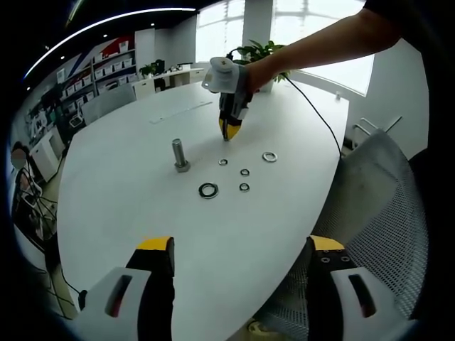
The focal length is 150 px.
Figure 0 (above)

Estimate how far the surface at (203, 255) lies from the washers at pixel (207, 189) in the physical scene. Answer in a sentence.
Between the washers at pixel (207, 189) and the surface at (203, 255), the distance is 11.8 cm.

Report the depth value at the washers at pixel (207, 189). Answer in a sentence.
The distance between the lens and the washers at pixel (207, 189) is 26.1 cm.

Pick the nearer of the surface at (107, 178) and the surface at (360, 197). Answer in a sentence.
The surface at (107, 178) and the surface at (360, 197) differ in depth, and the closer of them is the surface at (360, 197).

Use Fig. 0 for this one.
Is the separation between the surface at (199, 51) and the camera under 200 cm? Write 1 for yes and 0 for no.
0

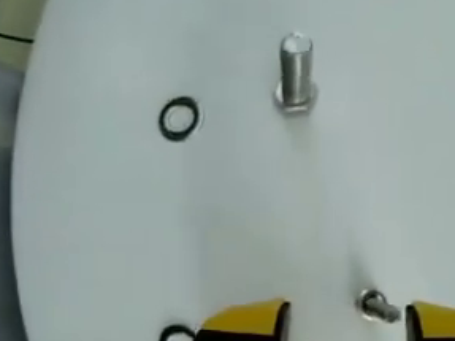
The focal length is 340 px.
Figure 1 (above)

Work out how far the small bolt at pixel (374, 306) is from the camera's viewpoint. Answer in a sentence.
In camera coordinates, the small bolt at pixel (374, 306) has a depth of 17.4 cm.

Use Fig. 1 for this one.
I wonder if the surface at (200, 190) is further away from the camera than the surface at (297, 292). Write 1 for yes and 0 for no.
1

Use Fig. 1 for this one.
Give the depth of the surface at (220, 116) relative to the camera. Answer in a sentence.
From the lens, the surface at (220, 116) is about 24.9 cm away.

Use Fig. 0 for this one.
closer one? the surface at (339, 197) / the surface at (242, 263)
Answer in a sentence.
For the surface at (339, 197) versus the surface at (242, 263), closer to the camera is the surface at (242, 263).

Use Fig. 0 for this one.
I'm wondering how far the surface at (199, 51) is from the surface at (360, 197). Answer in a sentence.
A straight line from the surface at (360, 197) to the surface at (199, 51) would be 419.2 cm long.

